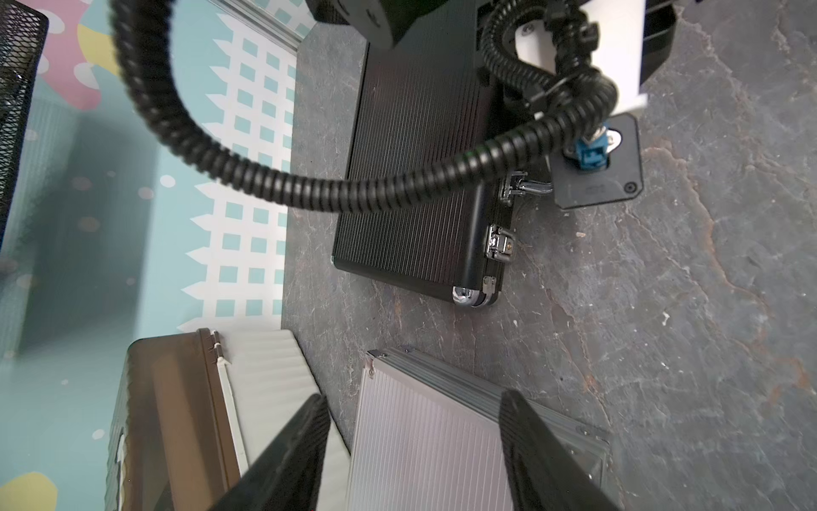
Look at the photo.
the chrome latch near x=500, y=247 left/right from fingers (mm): 72 right
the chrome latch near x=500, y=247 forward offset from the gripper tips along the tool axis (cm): 15
